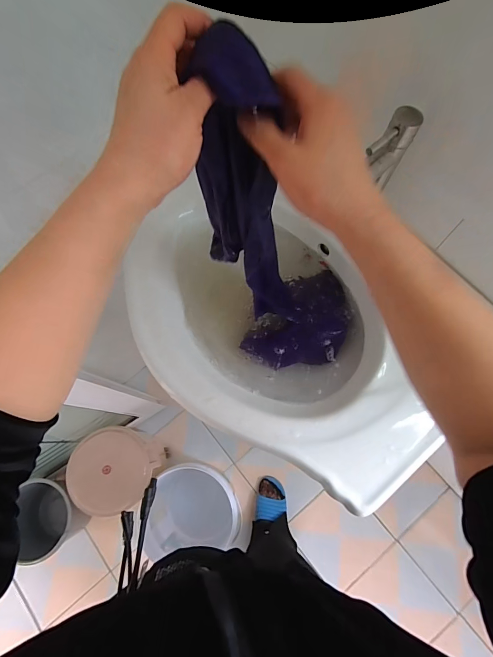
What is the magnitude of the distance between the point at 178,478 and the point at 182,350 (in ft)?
2.626

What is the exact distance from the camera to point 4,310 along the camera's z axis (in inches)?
7.97

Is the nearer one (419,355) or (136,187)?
(136,187)

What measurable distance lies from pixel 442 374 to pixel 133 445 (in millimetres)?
881

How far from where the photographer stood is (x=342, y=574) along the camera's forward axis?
1.056 m

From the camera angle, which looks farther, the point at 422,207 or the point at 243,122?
the point at 422,207

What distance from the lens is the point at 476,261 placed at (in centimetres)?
47.8

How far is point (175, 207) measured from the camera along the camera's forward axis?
0.548m

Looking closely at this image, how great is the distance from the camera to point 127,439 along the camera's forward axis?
3.105 ft

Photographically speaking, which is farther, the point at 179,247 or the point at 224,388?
the point at 179,247

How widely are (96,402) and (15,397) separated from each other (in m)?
0.877

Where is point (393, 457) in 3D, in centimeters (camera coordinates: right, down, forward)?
(18.0, 15.9, 42.5)

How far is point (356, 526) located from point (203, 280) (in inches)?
37.82

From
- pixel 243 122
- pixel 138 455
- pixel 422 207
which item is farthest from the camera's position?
pixel 138 455

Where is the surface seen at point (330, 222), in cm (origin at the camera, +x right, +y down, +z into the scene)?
(5.7, -7.2, 23.6)

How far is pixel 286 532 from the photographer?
1.059 meters

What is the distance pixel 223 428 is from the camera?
44.8 cm

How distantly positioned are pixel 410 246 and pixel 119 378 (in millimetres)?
1121

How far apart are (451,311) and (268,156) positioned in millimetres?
158

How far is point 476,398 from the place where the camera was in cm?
22.6

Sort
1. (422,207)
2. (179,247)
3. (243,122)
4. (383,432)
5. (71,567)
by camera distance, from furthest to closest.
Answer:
(71,567)
(179,247)
(422,207)
(383,432)
(243,122)

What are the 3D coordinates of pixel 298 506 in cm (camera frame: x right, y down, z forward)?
(16.6, 56.7, 110.2)

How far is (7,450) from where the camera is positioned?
0.206m
